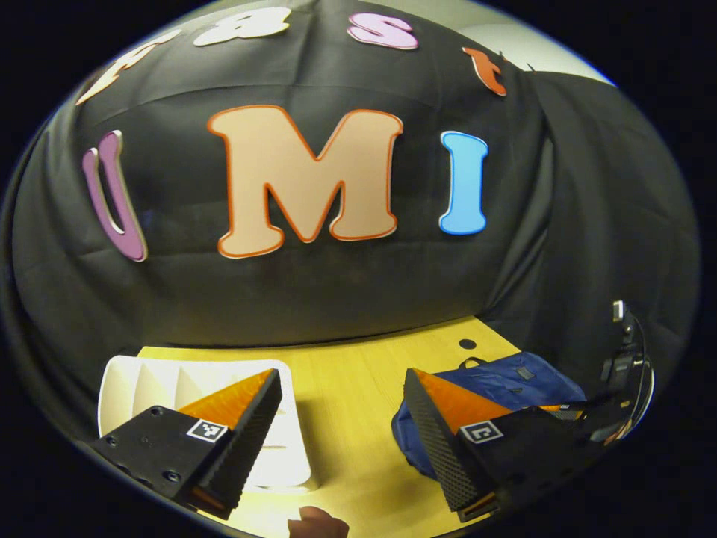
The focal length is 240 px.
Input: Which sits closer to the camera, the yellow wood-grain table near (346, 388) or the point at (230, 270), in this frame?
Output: the point at (230, 270)
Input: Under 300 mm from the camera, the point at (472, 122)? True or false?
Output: false
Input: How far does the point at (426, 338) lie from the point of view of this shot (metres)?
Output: 0.65 m
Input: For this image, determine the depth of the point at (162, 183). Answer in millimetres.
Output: 278 mm
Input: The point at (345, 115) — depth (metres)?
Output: 0.33 m
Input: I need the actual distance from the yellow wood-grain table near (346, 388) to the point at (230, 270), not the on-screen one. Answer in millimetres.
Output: 381 mm
